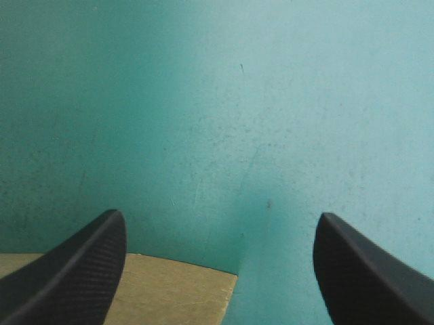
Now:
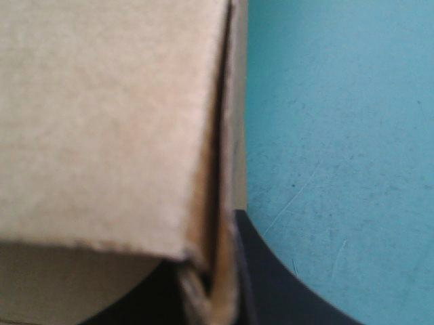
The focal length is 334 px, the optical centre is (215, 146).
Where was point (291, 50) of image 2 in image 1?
[146, 32]
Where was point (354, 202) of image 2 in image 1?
[204, 151]
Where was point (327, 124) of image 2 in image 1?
[181, 96]
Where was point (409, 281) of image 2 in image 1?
[238, 194]
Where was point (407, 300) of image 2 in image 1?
[237, 205]
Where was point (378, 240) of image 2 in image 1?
[219, 173]
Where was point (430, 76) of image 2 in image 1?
[248, 40]
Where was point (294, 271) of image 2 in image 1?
[173, 204]
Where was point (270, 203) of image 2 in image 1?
[152, 164]
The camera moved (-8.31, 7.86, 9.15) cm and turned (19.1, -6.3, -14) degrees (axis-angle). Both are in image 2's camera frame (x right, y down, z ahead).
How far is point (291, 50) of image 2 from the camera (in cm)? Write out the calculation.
Match in image 1: (146, 32)
Lens distortion: small
With the camera's turn undone = (146, 32) rotated by (-19.1, 6.3, 14) degrees = (201, 139)
Shift in x = 201 - 291 = -90 px
Pixels from centre = 201 - 215 = -14 px
Depth = (focal length × move right - pixels from centre × move ahead) / shift = (334 × (-8.31) - (-14) × 9.15) / (-90) = (-2775.54 - (-128.1)) / (-90) = -2647.44 / (-90) = 29.4 cm
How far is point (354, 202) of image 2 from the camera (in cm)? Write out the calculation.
Match in image 1: (204, 151)
Lens distortion: small
With the camera's turn undone = (204, 151) rotated by (-19.1, 6.3, 14) degrees = (226, 268)
Shift in x = 226 - 354 = -128 px
Pixels from centre = 226 - 215 = 11 px
Depth = (focal length × move right - pixels from centre × move ahead) / shift = (334 × (-8.31) - 11 × 9.15) / (-128) = (-2775.54 - 100.65) / (-128) = -2876.19 / (-128) = 22.5 cm
